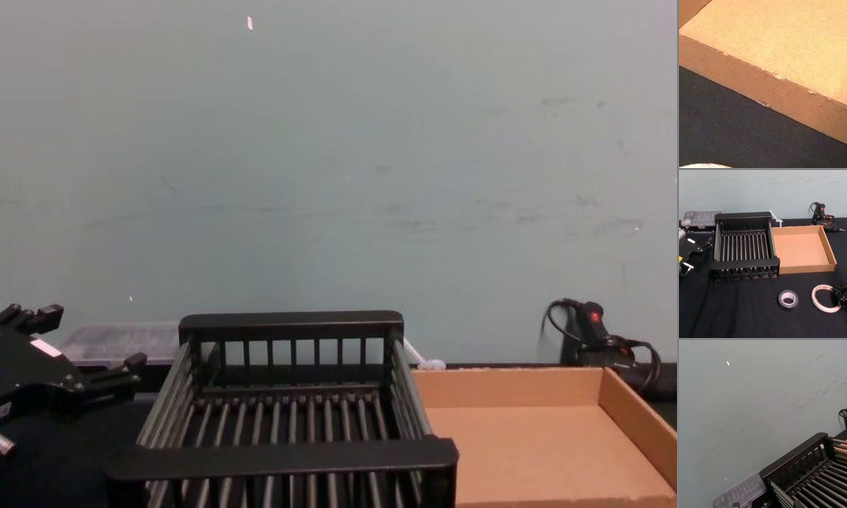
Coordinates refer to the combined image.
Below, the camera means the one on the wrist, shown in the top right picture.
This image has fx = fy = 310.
Q1. How far does the surface at (794, 107) lie from the point of view of this shot?
A1. I'd estimate 21.8 centimeters.

Q2. Which is the closer of the two, the surface at (735, 151) or the surface at (815, 41)?
A2. The closer one is the surface at (735, 151).

Q3. the surface at (691, 101) further than 10 centimeters from cam
Return a boolean.
A3. true

Q4. Distance from the surface at (815, 41) to the surface at (794, 107)?
A4. They're about 9.0 centimeters apart.

Q5. Distance of the surface at (815, 111) relative to the surface at (738, 18)?
A5. ~14.1 centimeters

Q6. Are the camera and the surface at (768, 28) separated by more than 60 centimeters? Return a boolean.
A6. false

